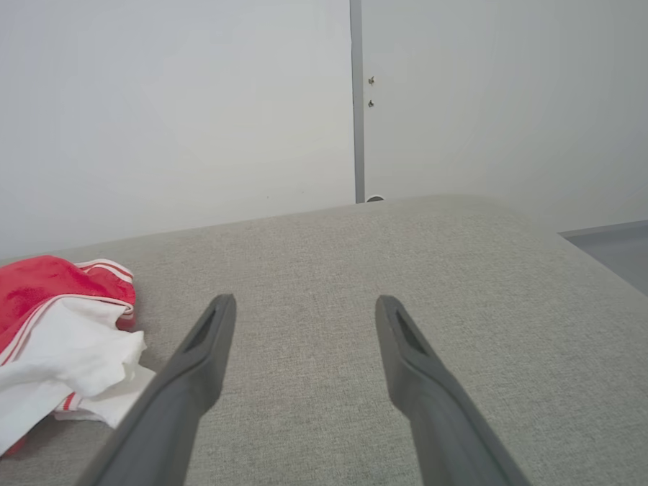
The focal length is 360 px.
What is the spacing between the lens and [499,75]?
673 millimetres

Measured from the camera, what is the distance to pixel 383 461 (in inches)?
7.09

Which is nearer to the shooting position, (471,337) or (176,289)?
(471,337)

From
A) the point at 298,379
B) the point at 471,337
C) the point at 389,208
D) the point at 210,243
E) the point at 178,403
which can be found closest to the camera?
the point at 178,403

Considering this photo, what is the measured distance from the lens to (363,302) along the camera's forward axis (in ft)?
0.933

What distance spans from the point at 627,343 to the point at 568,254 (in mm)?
120

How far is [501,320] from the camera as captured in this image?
0.265 metres

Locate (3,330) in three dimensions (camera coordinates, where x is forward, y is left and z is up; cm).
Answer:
(22.5, 22.3, -6.0)

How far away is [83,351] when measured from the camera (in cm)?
17.4

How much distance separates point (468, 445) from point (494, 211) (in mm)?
426

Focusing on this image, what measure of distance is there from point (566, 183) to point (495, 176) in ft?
0.559

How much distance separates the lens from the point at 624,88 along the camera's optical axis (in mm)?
714

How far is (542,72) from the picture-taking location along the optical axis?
679mm

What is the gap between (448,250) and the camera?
0.351m

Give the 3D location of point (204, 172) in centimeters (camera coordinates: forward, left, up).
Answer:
(61.0, 20.4, 12.1)

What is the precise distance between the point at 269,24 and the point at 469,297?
1.550ft

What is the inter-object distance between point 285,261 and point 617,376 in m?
0.260

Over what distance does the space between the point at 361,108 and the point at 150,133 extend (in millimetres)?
360

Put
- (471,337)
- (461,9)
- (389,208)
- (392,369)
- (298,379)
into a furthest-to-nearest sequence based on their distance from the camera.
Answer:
(461,9) → (389,208) → (471,337) → (298,379) → (392,369)

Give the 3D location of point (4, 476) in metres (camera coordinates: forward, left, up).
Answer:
(0.173, 0.181, -0.131)

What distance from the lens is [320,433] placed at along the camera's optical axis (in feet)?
0.631

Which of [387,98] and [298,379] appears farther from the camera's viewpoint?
[387,98]

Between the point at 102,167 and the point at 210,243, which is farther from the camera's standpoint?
the point at 102,167
